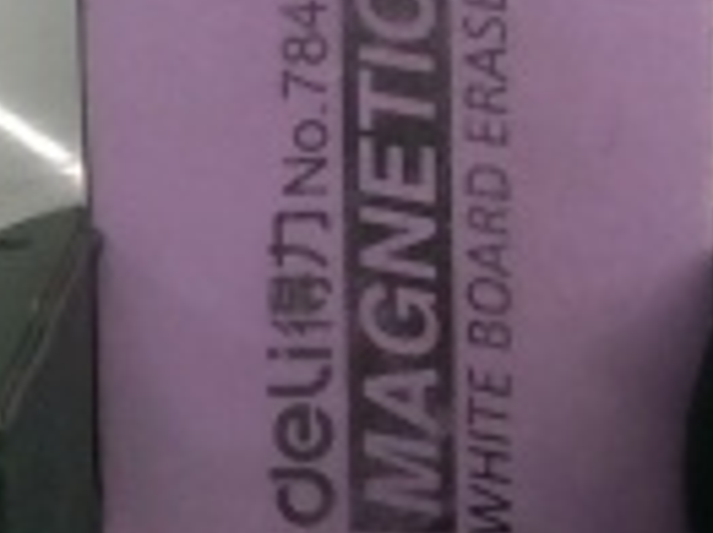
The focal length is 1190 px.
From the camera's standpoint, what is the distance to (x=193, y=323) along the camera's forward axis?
0.093m

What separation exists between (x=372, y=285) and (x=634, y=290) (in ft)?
0.065

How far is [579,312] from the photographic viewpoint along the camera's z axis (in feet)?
0.299

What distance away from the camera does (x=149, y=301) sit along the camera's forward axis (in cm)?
9.3

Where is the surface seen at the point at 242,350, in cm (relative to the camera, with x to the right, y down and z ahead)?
(-0.9, 0.7, 9.3)

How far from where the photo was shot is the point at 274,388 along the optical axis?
93 mm

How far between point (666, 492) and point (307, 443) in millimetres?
28

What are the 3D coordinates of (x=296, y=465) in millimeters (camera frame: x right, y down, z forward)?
(-5, 16, 94)

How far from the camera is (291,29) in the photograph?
8.9 centimetres

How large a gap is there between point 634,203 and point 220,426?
0.036m

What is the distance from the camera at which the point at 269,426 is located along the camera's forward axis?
0.093 m

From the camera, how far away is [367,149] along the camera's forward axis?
0.090 meters

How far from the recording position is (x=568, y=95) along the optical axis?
8.8cm

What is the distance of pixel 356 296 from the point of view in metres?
0.092

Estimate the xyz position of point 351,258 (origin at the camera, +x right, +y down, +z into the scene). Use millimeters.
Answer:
(-1, -1, 92)

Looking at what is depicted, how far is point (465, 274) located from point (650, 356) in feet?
0.050
